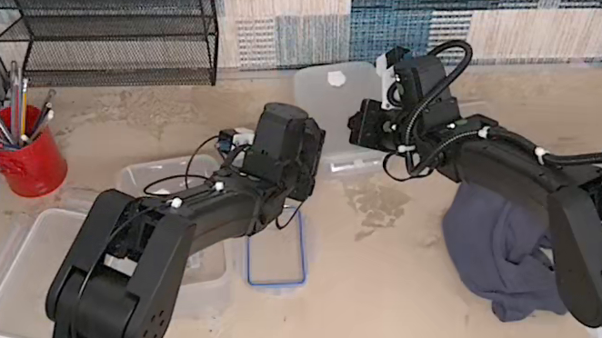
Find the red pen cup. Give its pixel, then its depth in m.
(29, 154), 1.013 m
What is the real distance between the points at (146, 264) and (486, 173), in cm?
37.1
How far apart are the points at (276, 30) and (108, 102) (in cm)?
31.8
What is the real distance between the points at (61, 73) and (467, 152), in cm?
79.5
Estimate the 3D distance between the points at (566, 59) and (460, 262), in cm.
51.0
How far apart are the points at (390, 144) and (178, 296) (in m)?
0.415
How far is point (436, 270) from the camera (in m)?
0.987
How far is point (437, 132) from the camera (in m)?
0.807
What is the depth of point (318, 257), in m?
0.995
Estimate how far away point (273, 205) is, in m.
0.807
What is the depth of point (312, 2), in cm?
115.4
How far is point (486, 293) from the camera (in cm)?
93.5
